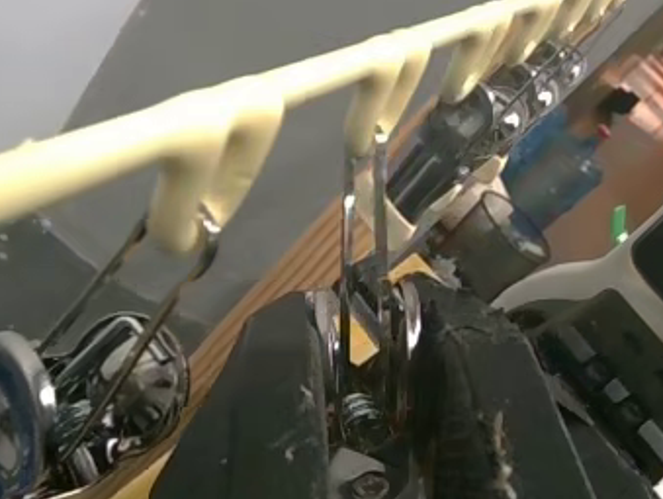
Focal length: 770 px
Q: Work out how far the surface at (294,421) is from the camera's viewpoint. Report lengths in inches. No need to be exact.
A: The surface at (294,421) sits about 3in away.
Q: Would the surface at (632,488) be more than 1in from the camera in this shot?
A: yes
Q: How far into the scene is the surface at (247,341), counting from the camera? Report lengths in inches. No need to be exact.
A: That's 3in.
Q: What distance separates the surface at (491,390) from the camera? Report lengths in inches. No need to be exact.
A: It's roughly 3in from the lens.
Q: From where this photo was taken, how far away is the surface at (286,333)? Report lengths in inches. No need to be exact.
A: The camera is 3in from the surface at (286,333).
